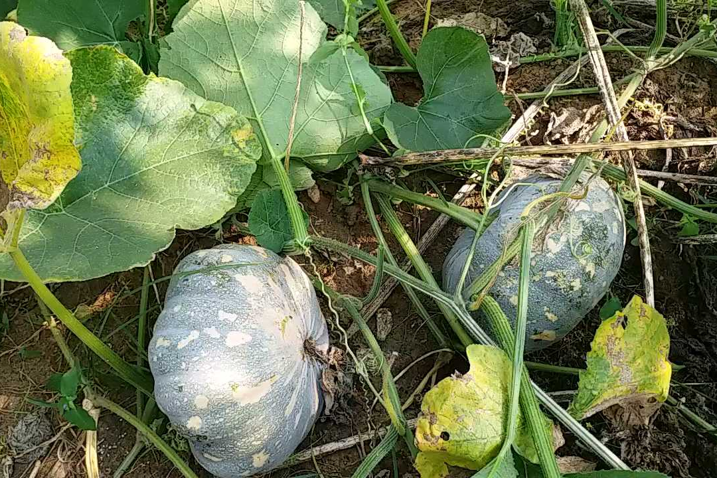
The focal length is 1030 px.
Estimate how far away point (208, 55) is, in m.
1.05
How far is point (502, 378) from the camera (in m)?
0.94
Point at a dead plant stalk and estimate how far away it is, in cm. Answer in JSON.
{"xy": [469, 186], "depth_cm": 120.3}
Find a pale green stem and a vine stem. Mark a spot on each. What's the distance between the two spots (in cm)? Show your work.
Pale green stem: pixel (395, 263), depth ~ 110.5 cm
Vine stem: pixel (384, 366), depth ~ 104.2 cm
Difference across the image ~ 10.4 cm
Depth difference = 110.5 - 104.2 = 6.3 cm
Straight-line distance = sqrt(difference across the image**2 + depth difference**2) = sqrt(10.4**2 + 6.3**2) = 12.2 cm
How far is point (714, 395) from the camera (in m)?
1.13
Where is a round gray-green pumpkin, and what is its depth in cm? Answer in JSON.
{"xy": [552, 261], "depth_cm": 102.7}
